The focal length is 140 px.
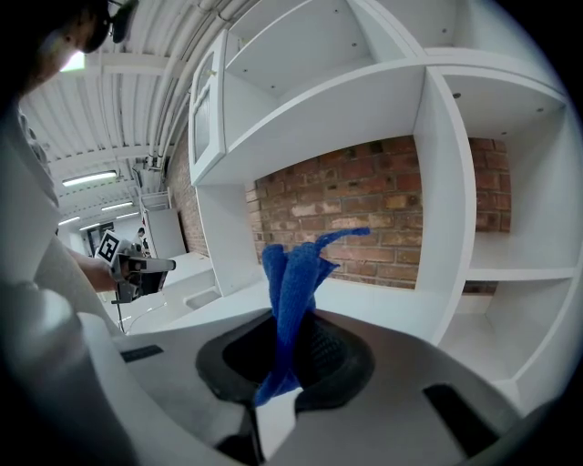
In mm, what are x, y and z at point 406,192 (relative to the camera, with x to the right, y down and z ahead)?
(339, -133, 322)

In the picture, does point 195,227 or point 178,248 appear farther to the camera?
point 178,248

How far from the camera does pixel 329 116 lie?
19.6 centimetres

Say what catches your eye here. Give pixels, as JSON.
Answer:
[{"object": "cloth", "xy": [290, 300]}]

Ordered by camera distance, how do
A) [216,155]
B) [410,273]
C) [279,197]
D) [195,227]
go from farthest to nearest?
[195,227] → [279,197] → [410,273] → [216,155]

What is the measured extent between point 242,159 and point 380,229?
469 mm

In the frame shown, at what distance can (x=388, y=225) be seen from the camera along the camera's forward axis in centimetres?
37.8

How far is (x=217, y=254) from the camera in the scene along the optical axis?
1.817 ft

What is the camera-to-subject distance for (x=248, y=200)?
767mm

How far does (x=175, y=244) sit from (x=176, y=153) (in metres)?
1.502

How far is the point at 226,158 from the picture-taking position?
31.5 centimetres

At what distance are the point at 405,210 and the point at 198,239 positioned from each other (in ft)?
6.335

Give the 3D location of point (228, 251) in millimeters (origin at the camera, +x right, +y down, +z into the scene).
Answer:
(-285, 62, 592)

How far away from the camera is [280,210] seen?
25.02 inches

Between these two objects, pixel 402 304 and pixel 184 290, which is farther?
pixel 184 290

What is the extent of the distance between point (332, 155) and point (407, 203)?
28.9cm

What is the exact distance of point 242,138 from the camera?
0.248 meters

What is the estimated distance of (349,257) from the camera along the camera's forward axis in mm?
484
